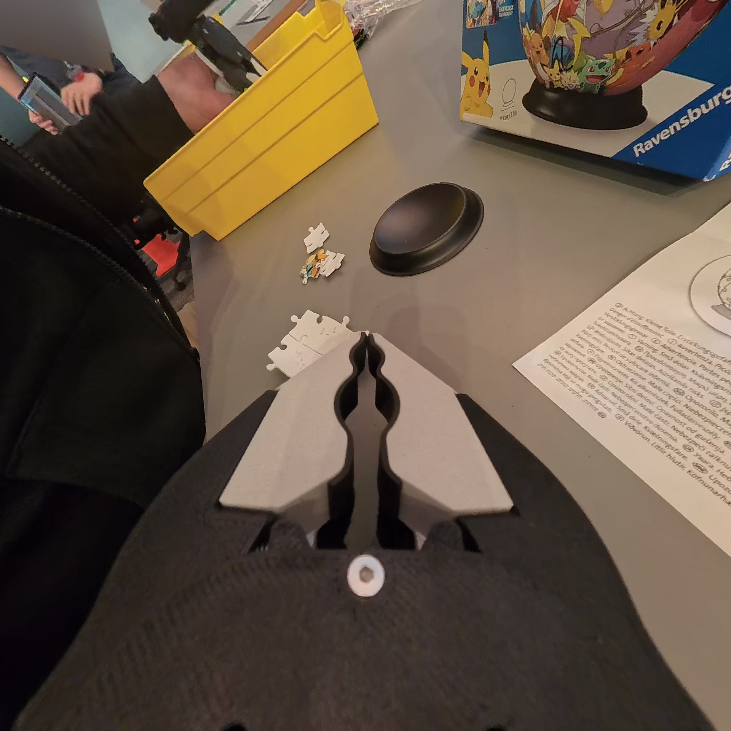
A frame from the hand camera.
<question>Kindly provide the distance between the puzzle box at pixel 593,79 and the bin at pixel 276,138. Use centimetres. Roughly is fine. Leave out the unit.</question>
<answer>31</answer>
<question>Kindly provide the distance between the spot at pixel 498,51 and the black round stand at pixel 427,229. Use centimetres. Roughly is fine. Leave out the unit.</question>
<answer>12</answer>
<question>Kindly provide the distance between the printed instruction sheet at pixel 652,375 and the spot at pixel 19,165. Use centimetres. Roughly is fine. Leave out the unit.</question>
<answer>39</answer>
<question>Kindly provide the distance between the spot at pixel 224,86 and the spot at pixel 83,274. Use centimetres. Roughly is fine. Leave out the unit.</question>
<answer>37</answer>
